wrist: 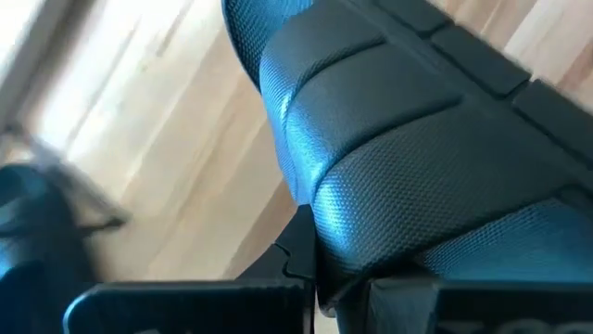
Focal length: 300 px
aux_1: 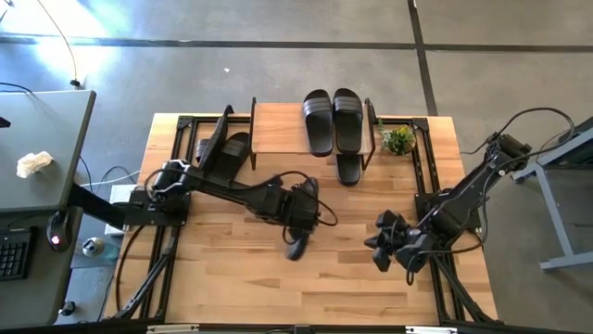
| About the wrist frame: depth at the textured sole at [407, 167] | 7.1 cm |
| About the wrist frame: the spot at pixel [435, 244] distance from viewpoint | 6.3 cm |
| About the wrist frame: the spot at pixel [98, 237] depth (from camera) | 30.6 cm |
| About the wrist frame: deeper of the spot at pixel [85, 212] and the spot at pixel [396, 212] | the spot at pixel [85, 212] |
